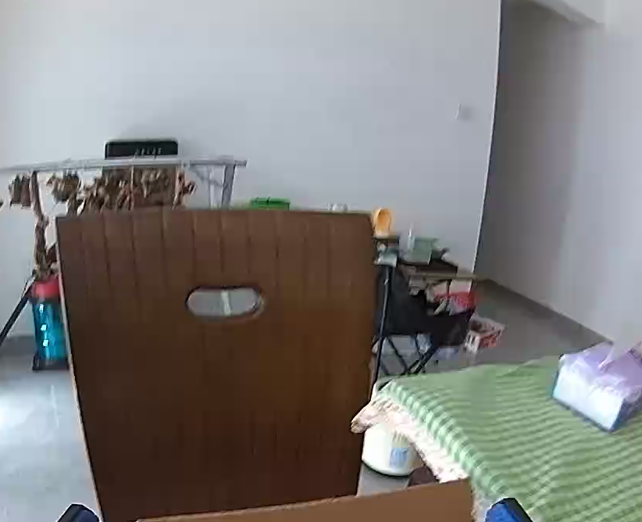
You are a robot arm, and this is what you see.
Which one is less deep in the scene, the point at [526, 341] or the point at [511, 19]?
point at [526, 341]
From where this photo was taken, how far away is the point at [618, 298] in m? Number only.
2.99
Tell me the distance from the viewpoint to the point at [41, 16]. Use m. Number only.
1.83
